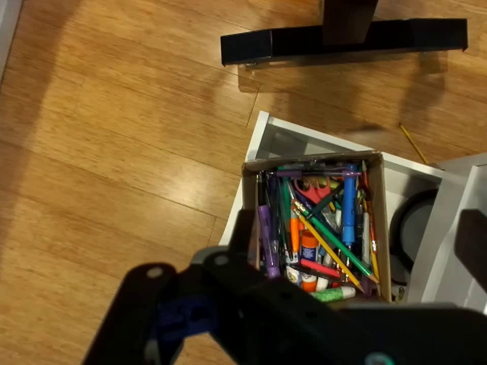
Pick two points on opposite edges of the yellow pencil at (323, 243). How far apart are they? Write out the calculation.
Real size ≈ 14.4 cm
Opposite edges: (300, 216), (364, 291)
Size in the image = sqrt((364 - 300)^2 + (291 - 216)^2) = 99 px
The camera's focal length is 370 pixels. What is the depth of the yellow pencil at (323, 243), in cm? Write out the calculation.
Distance = focal length * real size / size in the image = 370 * 14.4 / 99 = 53.8 cm
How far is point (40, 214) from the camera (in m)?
1.139
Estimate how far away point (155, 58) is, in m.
1.106
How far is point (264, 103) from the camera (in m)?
1.078
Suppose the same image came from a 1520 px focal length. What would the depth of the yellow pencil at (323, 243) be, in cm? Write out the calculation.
Distance = focal length * real size / size in the image = 1520 * 14.4 / 99 = 221.1 cm
